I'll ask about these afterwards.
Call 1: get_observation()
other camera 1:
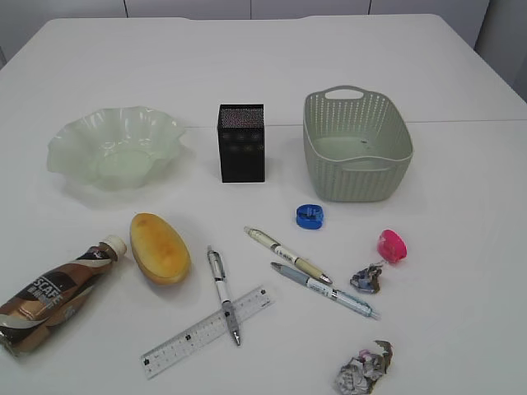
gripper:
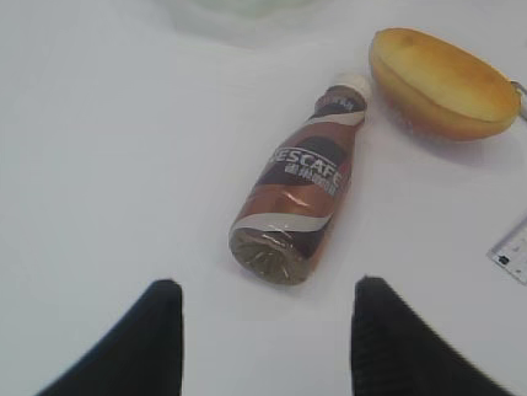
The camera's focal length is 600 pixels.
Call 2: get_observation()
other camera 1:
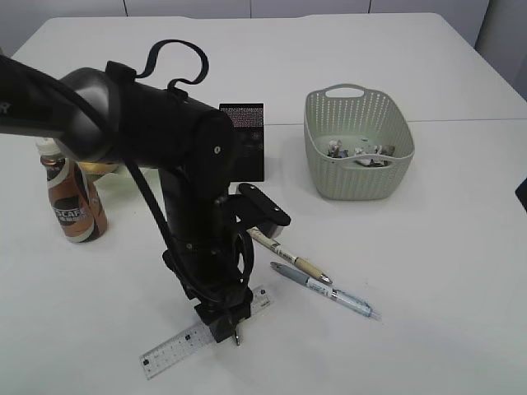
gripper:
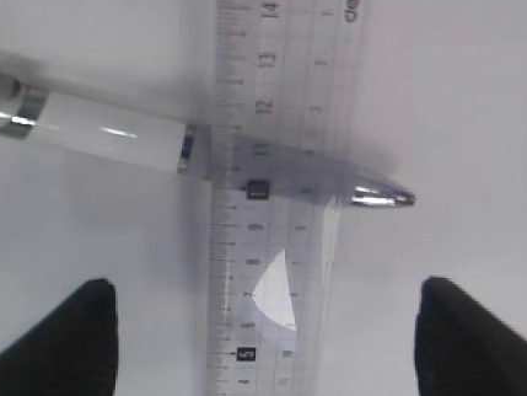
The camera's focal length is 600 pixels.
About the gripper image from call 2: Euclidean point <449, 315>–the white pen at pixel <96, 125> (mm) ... 78
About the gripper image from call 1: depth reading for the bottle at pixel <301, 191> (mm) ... 367
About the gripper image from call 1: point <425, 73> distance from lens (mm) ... 419
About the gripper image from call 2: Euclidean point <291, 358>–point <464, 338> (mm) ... 73
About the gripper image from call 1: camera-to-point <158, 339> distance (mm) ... 96
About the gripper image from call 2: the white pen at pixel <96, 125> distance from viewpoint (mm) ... 126
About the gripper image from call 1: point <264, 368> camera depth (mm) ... 364
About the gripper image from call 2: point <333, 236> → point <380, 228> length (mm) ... 12
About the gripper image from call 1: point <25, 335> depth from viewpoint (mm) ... 383
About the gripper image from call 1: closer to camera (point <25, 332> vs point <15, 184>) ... point <25, 332>
